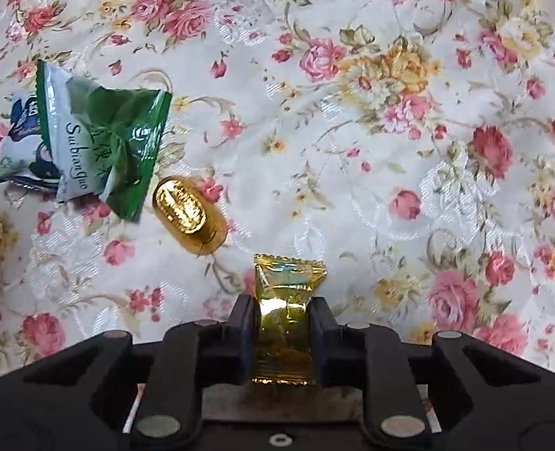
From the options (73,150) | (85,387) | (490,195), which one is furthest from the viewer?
(490,195)

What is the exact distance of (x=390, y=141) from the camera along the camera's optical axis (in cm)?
18.1

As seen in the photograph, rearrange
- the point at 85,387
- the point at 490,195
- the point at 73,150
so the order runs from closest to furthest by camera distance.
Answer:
the point at 85,387, the point at 73,150, the point at 490,195

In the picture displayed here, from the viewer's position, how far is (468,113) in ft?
0.592

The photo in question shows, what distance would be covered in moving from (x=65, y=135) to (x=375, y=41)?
0.502 ft

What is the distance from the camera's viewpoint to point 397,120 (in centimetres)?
18.4

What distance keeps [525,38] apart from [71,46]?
262 mm

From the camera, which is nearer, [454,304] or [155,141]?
[454,304]

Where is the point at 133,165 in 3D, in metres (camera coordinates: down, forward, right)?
(-0.026, 0.175, -0.063)

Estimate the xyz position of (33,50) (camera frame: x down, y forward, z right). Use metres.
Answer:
(-0.102, 0.202, -0.146)

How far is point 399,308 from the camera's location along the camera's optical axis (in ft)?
0.529

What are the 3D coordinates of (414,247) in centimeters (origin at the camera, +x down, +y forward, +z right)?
(0.9, 16.7, 5.7)

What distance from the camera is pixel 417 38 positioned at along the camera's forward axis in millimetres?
192

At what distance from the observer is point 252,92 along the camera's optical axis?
0.624 ft

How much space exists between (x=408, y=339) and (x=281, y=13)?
168mm

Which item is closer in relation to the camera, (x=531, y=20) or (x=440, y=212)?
(x=440, y=212)

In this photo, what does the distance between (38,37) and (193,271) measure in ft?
0.572

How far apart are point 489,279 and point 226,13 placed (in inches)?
7.17

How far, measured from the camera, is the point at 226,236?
0.176 m

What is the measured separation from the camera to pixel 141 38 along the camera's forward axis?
20.0 centimetres

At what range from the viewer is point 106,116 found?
0.163 meters

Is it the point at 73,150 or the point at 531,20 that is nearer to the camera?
the point at 73,150

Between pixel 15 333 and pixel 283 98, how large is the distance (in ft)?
0.565
